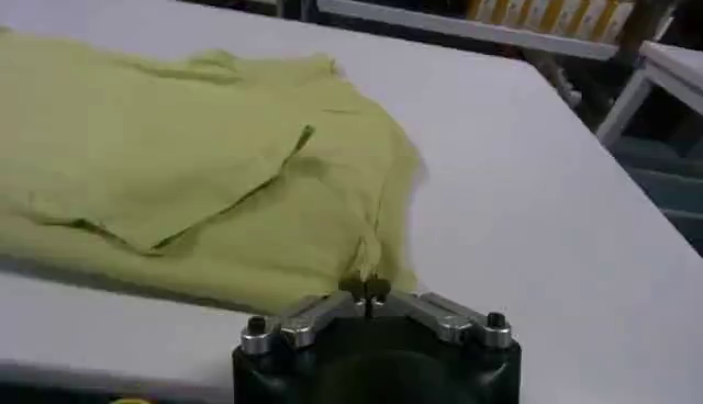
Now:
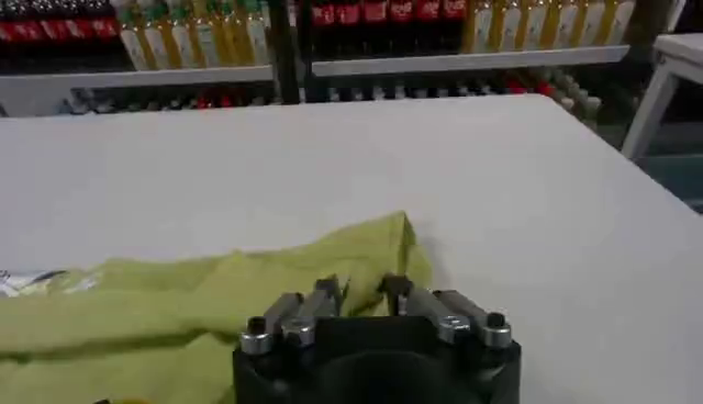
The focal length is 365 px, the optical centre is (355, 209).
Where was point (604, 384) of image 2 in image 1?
[516, 267]
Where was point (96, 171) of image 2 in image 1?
[88, 35]
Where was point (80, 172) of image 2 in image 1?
[72, 33]
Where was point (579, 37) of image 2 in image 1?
[576, 29]
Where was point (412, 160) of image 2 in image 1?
[398, 90]
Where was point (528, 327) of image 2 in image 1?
[468, 223]
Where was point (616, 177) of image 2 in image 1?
[571, 139]
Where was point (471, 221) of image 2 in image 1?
[440, 144]
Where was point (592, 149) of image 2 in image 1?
[558, 115]
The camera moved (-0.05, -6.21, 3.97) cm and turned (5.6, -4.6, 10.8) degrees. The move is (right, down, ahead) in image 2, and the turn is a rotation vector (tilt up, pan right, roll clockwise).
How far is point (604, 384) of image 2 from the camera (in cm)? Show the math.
Match in image 1: (516, 267)
Lens distortion: small
Without the rotation = (516, 267) rotated by (-5.6, 4.6, -10.8) degrees = (567, 271)
Parallax in y = 271 − 384 = -113 px
Pixels from centre = 271 − 209 = 62 px
Depth = (focal length × move down − pixels from centre × move ahead) / parallax = (365 × (-6.21) − 62 × 3.97) / (-113) = (-2266.65 − 246.14) / (-113) = -2512.79 / (-113) = 22.2 cm
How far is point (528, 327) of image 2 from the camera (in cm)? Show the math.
Match in image 1: (468, 223)
Lens distortion: small
Without the rotation = (468, 223) rotated by (-5.6, 4.6, -10.8) degrees = (506, 235)
Parallax in y = 235 − 327 = -92 px
Pixels from centre = 235 − 209 = 26 px
Depth = (focal length × move down − pixels from centre × move ahead) / parallax = (365 × (-6.21) − 26 × 3.97) / (-92) = (-2266.65 − 103.22) / (-92) = -2369.87 / (-92) = 25.8 cm
